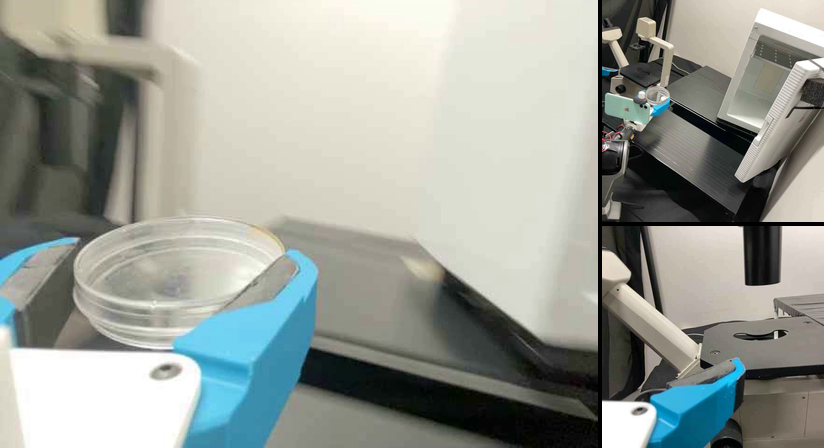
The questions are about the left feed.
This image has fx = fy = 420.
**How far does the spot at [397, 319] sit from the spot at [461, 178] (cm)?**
20.2 cm

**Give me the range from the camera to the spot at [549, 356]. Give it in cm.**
34.4 cm

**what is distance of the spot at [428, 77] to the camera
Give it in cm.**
97.6 cm

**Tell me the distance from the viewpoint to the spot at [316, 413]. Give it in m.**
0.284 m

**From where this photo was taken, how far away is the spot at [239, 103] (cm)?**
108.5 cm

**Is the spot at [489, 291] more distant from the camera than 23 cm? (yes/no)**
yes

